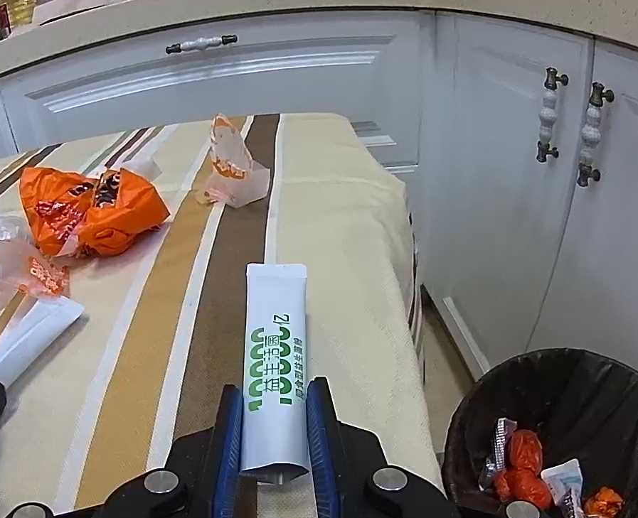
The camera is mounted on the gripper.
Query: From where the camera is, is the black-lined bin at pixel (623, 430) the more distant one compared to the striped bench at pixel (153, 352)? Answer yes or no.
Result: Yes
Query: Work out how far the plain white tube at pixel (23, 338) is from the camera's viewpoint. Use inches.
Result: About 6.2 inches
Query: Give an estimate of the distance between the plain white tube at pixel (23, 338) and the black-lined bin at pixel (623, 430). Use inches.
Result: About 19.6 inches
Query: i need the depth for the spot at pixel (35, 390)
Use inches.
Result: About 5.8 inches
Query: Along the viewing direction, how far away is the spot at pixel (597, 65) (inches)?
Result: About 14.4 inches
Query: Is the spot at pixel (202, 214) nearer to the point the photo was taken from than the spot at pixel (619, 243)? Answer yes or no.
Result: Yes
